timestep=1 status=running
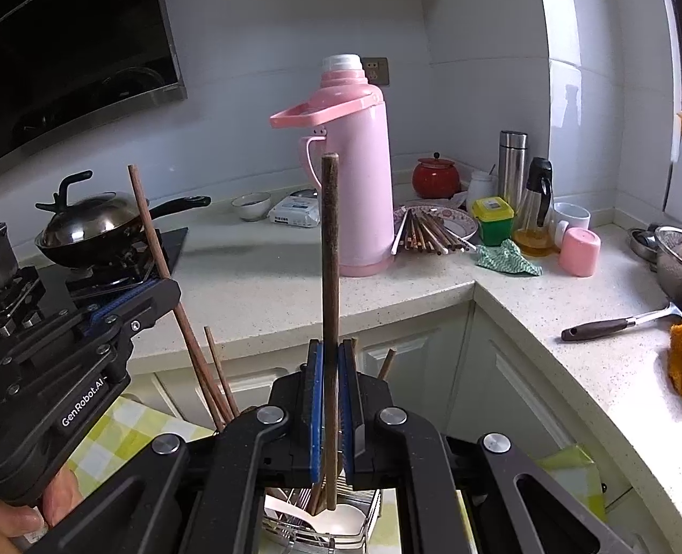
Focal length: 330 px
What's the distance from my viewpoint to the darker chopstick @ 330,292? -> 11.4 cm
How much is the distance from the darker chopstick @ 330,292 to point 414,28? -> 107.9 cm
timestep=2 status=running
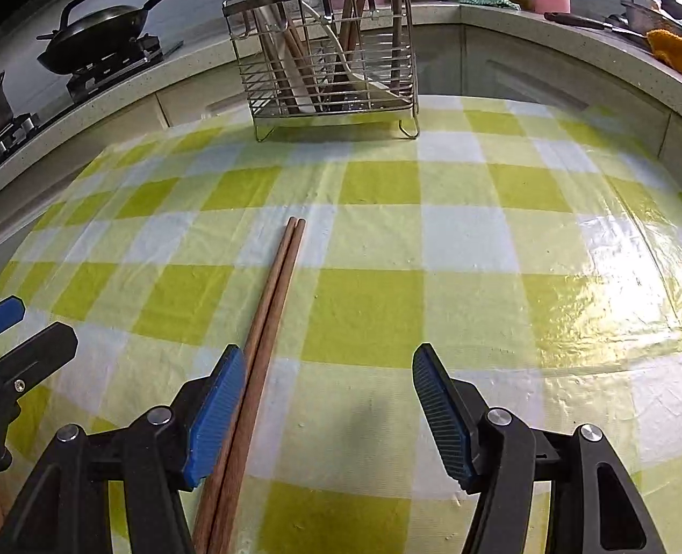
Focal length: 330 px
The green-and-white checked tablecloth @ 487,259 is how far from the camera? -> 17.7 cm
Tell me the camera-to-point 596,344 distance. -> 13.1 cm
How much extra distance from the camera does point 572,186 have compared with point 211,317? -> 3.3 cm
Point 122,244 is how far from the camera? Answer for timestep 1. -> 59.7 cm
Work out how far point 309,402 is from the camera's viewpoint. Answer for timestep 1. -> 8.7 cm
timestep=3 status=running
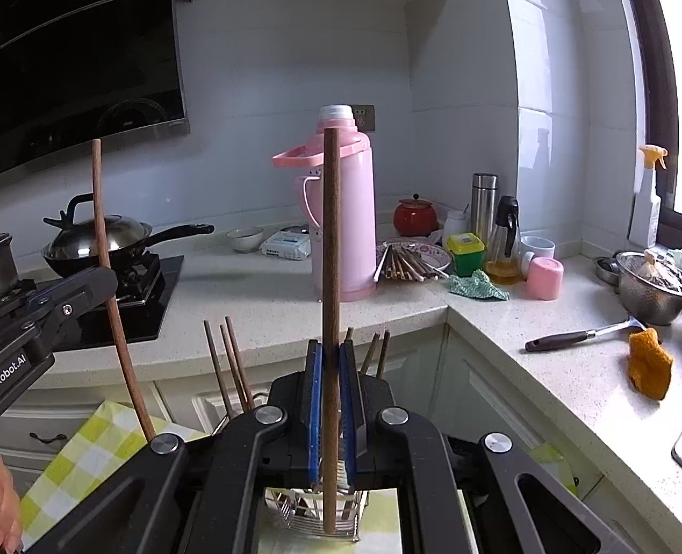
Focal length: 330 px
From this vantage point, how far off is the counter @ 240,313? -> 63.3 cm
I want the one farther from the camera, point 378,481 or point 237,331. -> point 237,331
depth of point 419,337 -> 65.9 cm
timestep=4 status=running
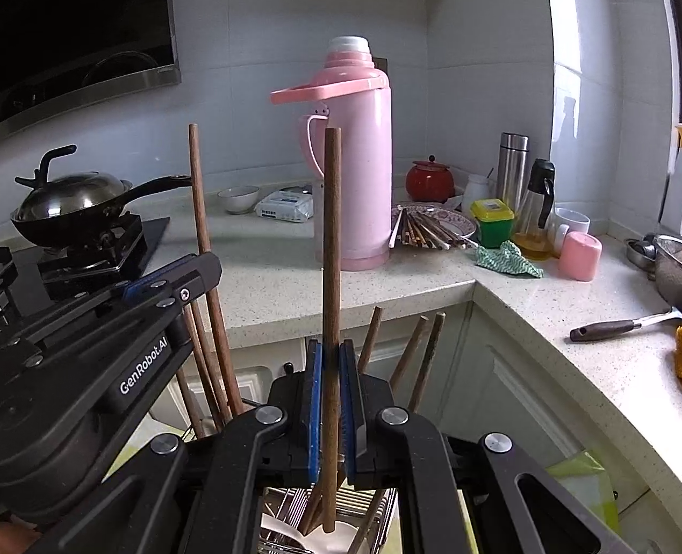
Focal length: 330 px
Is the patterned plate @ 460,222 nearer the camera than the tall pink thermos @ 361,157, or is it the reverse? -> the tall pink thermos
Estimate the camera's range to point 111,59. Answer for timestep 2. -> 48.3 cm
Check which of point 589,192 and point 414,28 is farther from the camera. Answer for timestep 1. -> point 414,28
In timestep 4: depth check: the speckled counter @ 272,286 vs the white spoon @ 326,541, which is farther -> the speckled counter
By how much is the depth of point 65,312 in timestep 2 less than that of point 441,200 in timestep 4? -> 65.8 cm
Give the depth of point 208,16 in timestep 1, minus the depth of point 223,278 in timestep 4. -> 13.1 cm
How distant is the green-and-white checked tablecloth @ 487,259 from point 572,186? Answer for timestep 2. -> 12.2 cm
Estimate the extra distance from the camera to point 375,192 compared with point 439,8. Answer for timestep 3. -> 41.2 cm
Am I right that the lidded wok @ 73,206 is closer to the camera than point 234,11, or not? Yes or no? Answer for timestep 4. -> yes
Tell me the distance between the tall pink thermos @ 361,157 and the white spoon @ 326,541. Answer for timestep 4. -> 47.0 cm
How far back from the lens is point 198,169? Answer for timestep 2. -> 29.8 cm
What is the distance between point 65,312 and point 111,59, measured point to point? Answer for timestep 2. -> 65.3 cm
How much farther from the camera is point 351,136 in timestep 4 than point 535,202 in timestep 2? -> 24.1 cm
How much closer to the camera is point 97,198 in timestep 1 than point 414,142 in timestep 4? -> 40.9 cm
